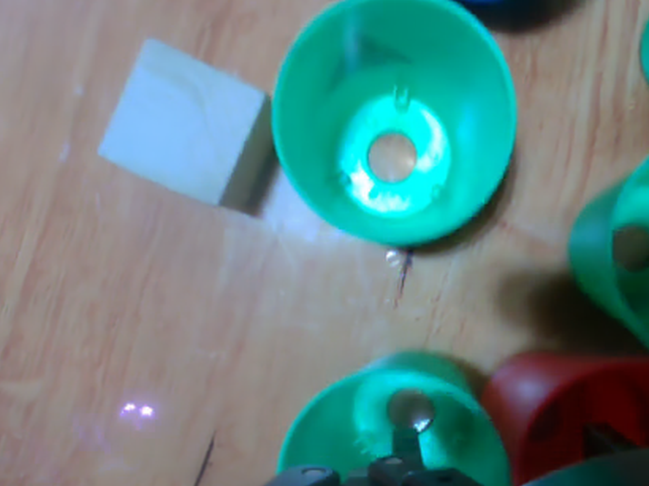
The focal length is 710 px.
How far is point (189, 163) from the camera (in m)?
0.267
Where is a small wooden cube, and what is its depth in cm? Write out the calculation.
Pixel: (189, 132)
Edge pixels: (122, 97), (266, 159)
Span in the image = √((266 − 122)² + (159 − 97)²) = 157 px
Real span ≈ 6.1 cm
Depth = focal length × real span / span in the image = 710 × 6.1 / 157 = 27.6 cm
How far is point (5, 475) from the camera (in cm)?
32.9
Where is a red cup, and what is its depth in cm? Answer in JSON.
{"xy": [551, 393], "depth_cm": 22.1}
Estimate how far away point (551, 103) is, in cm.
31.3
